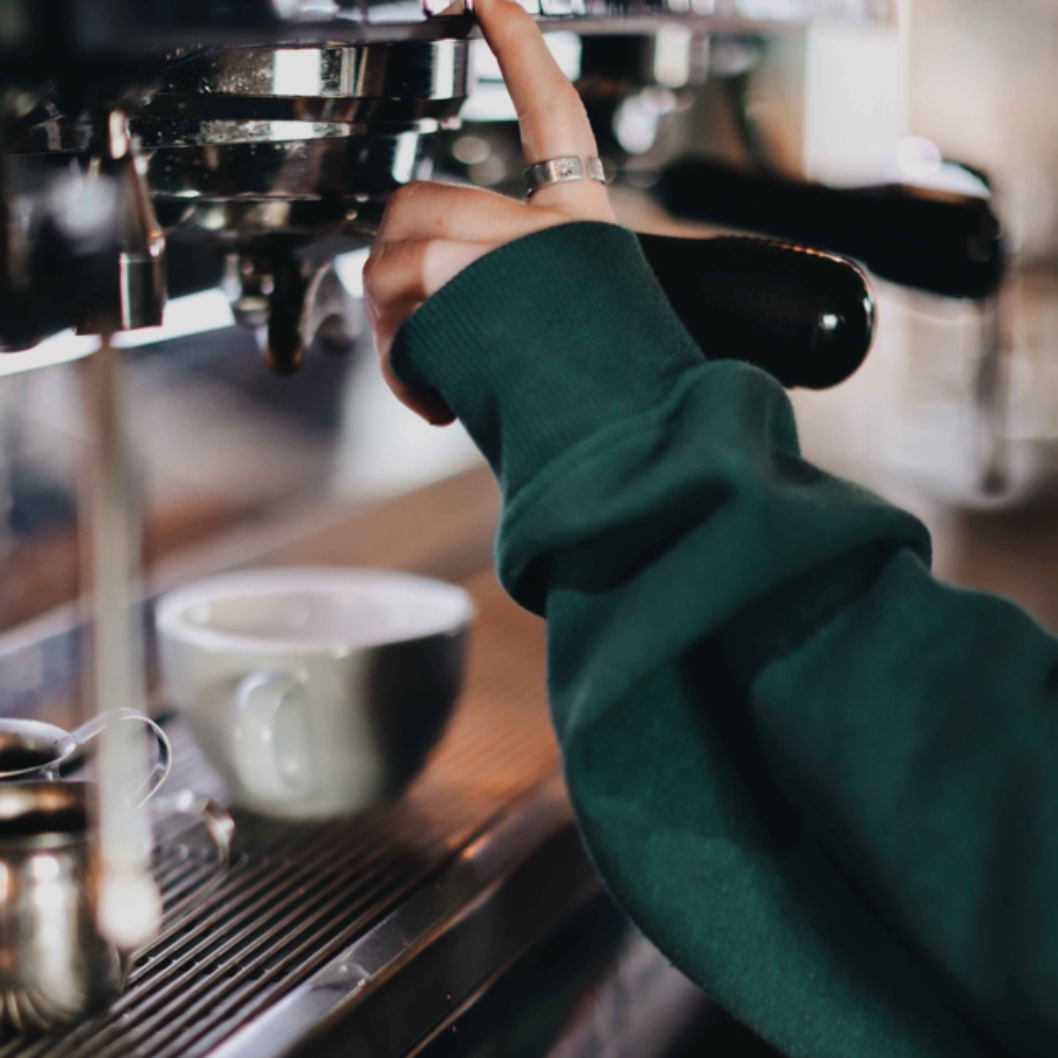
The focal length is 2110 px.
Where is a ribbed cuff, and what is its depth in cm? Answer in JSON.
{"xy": [548, 344], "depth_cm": 55.4}
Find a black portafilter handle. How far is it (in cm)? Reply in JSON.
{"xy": [855, 223], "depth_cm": 82.3}
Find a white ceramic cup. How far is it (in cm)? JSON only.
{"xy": [313, 681], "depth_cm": 70.0}
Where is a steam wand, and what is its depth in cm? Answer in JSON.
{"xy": [118, 519], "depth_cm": 49.5}
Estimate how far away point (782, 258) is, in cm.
59.1
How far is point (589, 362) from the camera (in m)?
0.554
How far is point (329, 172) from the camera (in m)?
0.606
